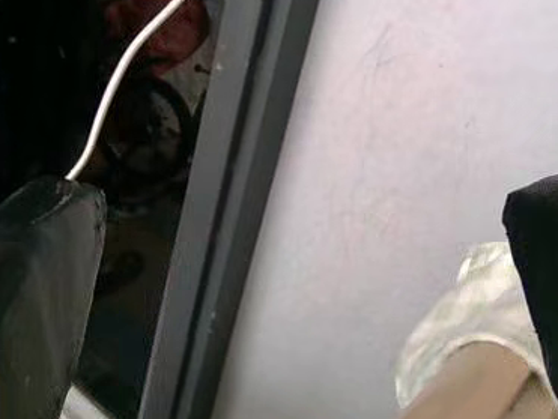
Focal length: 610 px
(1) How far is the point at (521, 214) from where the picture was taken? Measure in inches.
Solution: 3.9 in
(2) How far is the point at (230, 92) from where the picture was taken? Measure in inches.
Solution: 25.7 in
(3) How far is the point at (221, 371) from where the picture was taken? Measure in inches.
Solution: 32.7 in
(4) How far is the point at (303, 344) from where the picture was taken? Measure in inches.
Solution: 29.4 in
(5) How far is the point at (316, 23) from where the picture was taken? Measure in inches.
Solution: 25.2 in
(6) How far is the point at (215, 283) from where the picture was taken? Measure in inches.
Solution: 29.4 in
